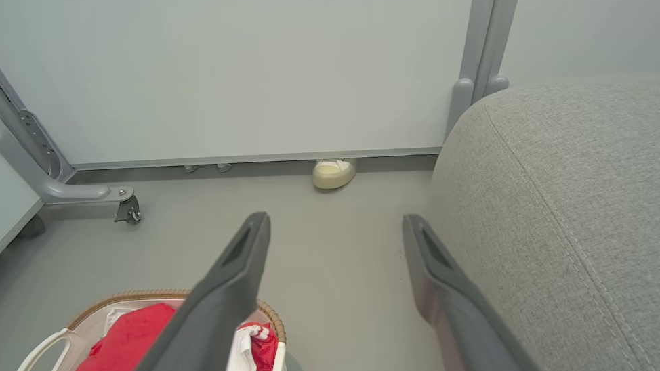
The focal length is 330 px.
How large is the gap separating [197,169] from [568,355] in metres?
0.875

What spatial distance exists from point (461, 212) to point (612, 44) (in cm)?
53.3

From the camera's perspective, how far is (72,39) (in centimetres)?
62.5

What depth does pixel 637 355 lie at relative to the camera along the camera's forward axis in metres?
0.178

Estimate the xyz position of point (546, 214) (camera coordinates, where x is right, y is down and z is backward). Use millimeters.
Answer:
(171, 23, -263)

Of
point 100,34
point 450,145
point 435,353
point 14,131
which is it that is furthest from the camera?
point 14,131

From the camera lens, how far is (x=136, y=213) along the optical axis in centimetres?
74.6

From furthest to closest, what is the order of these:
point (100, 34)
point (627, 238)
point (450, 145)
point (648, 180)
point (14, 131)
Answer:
point (14, 131)
point (100, 34)
point (450, 145)
point (648, 180)
point (627, 238)

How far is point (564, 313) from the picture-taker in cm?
21.8

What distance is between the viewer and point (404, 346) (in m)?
0.504

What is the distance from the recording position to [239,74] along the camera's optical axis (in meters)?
0.663

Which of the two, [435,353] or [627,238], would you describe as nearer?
[627,238]

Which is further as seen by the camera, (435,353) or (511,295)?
(435,353)

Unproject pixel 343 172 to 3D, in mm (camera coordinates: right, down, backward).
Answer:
(33, -29, -782)

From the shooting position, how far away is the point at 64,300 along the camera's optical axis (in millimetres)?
612

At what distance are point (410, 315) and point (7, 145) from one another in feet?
2.732

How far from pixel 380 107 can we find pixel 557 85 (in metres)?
0.361

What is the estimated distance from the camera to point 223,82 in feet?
2.215

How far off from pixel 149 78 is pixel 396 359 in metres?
0.694

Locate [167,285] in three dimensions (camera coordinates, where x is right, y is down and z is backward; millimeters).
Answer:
(-309, 191, -620)

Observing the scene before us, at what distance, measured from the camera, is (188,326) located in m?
0.069

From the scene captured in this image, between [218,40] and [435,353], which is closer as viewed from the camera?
[435,353]

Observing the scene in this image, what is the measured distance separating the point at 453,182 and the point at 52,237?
0.877 meters
